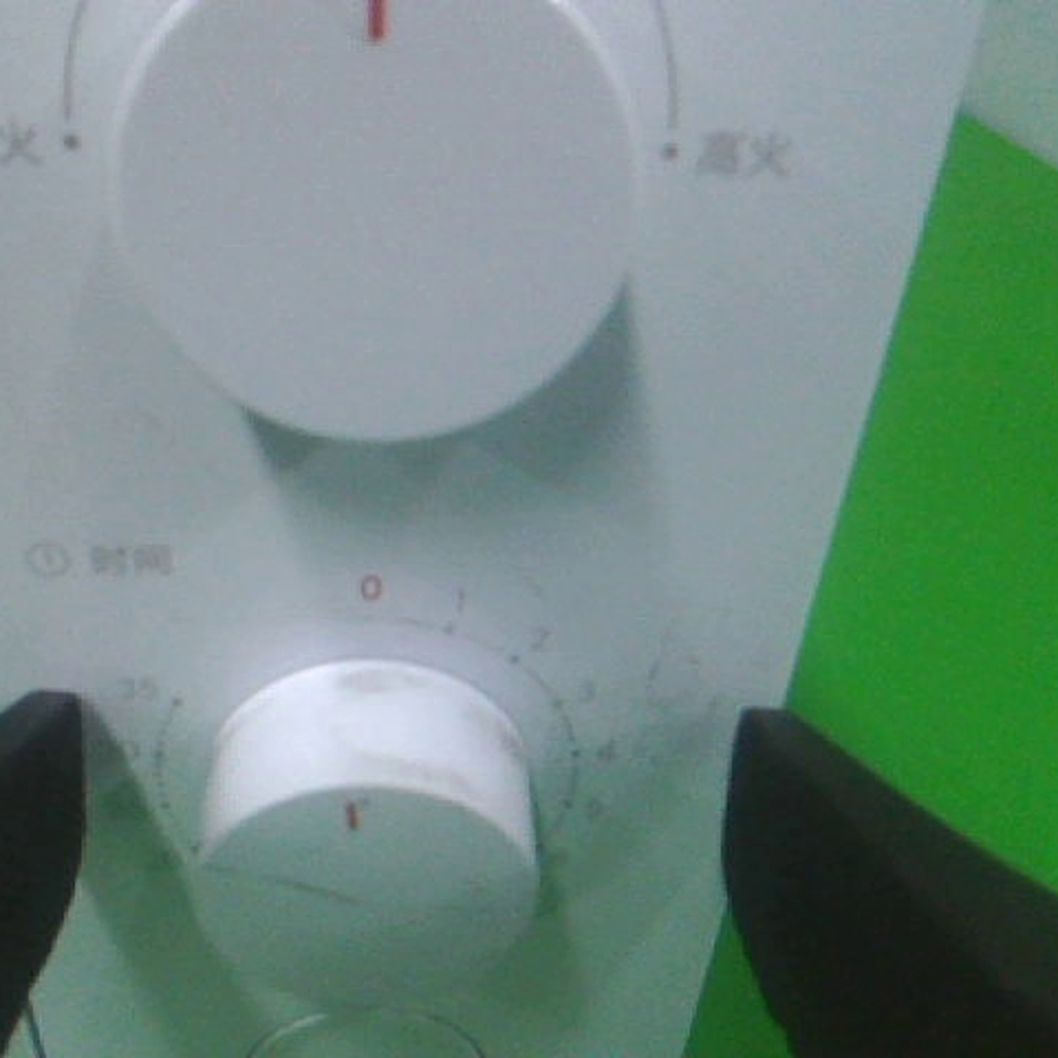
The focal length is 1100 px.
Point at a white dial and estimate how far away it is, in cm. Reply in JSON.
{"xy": [375, 199], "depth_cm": 7.5}
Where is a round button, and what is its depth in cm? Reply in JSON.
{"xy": [369, 876], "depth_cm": 11.2}
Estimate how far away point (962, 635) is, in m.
0.315
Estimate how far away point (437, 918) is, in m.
0.116
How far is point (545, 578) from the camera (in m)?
0.113
